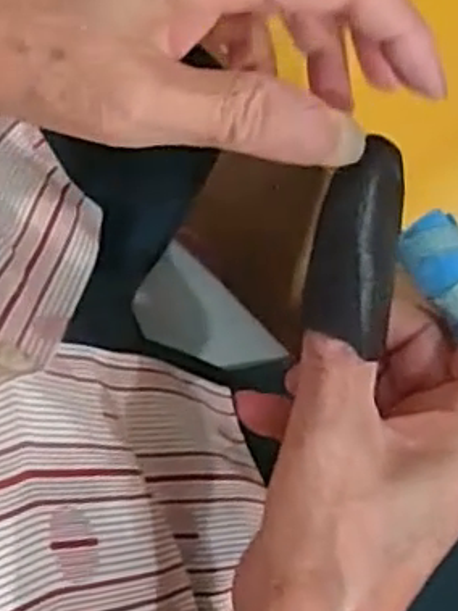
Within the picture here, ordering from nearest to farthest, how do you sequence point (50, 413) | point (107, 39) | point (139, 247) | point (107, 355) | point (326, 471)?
point (107, 39)
point (326, 471)
point (50, 413)
point (107, 355)
point (139, 247)

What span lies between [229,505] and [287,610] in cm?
10.8

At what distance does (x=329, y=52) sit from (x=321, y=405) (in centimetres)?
11.1

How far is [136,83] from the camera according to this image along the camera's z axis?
215 mm

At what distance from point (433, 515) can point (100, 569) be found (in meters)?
0.103

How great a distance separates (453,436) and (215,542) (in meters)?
0.124

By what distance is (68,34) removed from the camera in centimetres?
21.4

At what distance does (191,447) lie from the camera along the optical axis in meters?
0.348

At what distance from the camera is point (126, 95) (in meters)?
0.216

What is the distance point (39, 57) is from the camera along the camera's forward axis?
21.6cm

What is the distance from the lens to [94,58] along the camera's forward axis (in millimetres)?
215

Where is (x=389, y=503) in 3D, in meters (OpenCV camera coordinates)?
(0.042, 0.052, 0.240)

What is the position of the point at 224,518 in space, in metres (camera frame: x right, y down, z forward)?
(-0.001, 0.080, 0.345)

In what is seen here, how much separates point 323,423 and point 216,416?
0.136 metres

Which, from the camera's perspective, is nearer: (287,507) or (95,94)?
(95,94)

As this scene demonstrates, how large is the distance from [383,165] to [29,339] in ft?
0.418

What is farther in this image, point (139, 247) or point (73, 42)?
point (139, 247)

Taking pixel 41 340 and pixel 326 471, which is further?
pixel 41 340

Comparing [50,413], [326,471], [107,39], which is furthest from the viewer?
[50,413]

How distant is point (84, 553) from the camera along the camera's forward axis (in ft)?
0.911

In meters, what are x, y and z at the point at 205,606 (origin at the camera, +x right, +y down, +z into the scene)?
(-0.008, 0.109, 0.335)

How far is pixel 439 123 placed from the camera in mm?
386

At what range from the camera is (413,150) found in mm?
385
